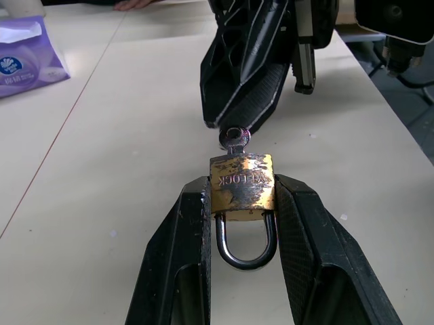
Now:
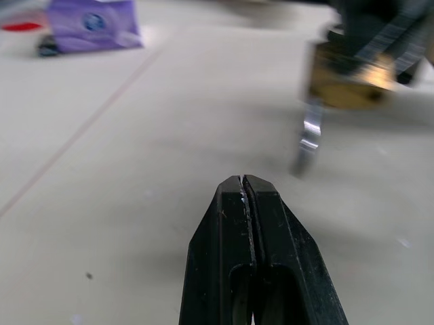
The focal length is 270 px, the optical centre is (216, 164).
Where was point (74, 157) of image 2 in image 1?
[27, 216]
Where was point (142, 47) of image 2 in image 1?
[69, 77]
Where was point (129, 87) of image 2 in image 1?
[67, 126]
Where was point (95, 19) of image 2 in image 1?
[9, 61]
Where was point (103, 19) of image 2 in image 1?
[17, 59]
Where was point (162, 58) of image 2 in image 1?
[93, 86]
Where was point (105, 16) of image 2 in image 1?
[19, 56]
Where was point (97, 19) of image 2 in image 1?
[12, 61]
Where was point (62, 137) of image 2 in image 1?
[9, 198]
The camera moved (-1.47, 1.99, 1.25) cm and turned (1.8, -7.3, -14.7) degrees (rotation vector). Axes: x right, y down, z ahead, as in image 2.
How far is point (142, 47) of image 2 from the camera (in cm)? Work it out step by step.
In image 1: (69, 77)
Lens distortion: small
Corrected for the turn = (69, 77) rotated by (-1.8, 7.3, 14.7) degrees = (135, 63)
Disparity in y = 63 - 47 = 16 px
Pixels from centre = 63 - 164 = -101 px
Depth = (focal length * move down - pixels from centre * move ahead) / disparity = (270 * 1.99 - (-101) * 1.25) / 16 = (537.3 - (-126.25)) / 16 = 663.55 / 16 = 41.5 cm
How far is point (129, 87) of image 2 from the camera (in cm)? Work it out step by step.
In image 1: (67, 126)
Lens distortion: small
Corrected for the turn = (67, 126) rotated by (-1.8, 7.3, 14.7) degrees = (122, 106)
Disparity in y = 106 - 87 = 19 px
Pixels from centre = 106 - 164 = -58 px
Depth = (focal length * move down - pixels from centre * move ahead) / disparity = (270 * 1.99 - (-58) * 1.25) / 19 = (537.3 - (-72.5)) / 19 = 609.8 / 19 = 32.1 cm
